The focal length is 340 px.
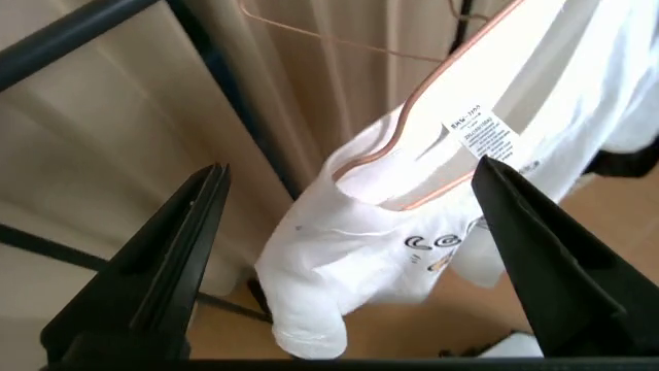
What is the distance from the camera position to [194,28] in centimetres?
52.8

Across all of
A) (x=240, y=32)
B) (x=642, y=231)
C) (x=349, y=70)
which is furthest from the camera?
(x=642, y=231)

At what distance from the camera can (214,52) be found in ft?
1.884

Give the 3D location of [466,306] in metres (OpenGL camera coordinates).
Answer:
(0.506, -0.431, -1.194)

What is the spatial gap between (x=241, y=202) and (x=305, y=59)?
1.448 ft

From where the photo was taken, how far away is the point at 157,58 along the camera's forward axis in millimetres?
508

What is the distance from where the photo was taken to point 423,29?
0.781 m

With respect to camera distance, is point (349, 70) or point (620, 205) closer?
point (349, 70)

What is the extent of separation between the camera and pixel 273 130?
792mm

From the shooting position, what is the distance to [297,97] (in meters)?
0.820

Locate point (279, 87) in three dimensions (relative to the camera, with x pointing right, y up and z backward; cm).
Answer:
(-9.9, 21.2, -71.4)

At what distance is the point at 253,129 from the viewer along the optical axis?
780 millimetres

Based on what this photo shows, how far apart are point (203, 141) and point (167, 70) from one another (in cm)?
19.0

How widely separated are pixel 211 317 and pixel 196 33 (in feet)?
3.683

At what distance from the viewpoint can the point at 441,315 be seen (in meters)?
1.194

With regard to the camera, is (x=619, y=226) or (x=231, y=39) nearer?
(x=231, y=39)

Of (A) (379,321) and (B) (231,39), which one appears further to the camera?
(A) (379,321)

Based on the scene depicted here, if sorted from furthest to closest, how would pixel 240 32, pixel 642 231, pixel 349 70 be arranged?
1. pixel 642 231
2. pixel 349 70
3. pixel 240 32

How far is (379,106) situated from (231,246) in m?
0.640

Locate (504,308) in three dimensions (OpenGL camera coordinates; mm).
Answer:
(631, -433, -1175)

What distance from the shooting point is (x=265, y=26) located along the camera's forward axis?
2.043 feet

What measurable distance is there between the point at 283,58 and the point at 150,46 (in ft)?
0.917

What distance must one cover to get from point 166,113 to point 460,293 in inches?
44.05
